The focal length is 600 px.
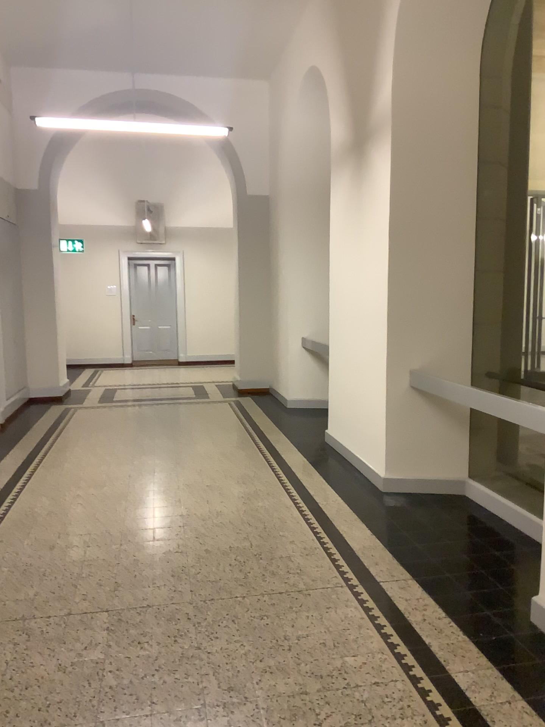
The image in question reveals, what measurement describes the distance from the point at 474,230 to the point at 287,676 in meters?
3.40

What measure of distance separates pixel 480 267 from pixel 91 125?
3.28 meters

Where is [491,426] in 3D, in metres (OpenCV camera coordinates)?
(1.76, 0.56, 4.82)

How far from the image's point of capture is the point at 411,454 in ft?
15.4

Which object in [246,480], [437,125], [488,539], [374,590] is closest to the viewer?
[374,590]

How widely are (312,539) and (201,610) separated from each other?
105cm

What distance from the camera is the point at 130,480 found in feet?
16.2

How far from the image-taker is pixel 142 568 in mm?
3398

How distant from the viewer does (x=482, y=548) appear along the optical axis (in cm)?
362

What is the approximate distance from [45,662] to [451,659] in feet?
5.63

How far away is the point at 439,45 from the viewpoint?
4.30m

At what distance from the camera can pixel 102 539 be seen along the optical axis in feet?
12.4

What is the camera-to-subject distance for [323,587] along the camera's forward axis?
3.17 meters

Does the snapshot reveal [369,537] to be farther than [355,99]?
No

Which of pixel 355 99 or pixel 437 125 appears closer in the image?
pixel 437 125

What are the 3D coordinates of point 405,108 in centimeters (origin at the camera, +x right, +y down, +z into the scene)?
(99, -182, 442)

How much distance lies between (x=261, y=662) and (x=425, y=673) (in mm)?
676

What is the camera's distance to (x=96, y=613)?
2924 millimetres

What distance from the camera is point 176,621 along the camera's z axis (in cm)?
284

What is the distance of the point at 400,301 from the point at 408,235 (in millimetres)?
489

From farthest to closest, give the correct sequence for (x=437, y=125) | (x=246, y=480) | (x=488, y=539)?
(x=246, y=480)
(x=437, y=125)
(x=488, y=539)

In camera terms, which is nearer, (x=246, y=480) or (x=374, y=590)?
(x=374, y=590)

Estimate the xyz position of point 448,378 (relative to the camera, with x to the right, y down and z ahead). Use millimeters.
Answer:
(1325, 166, 4504)
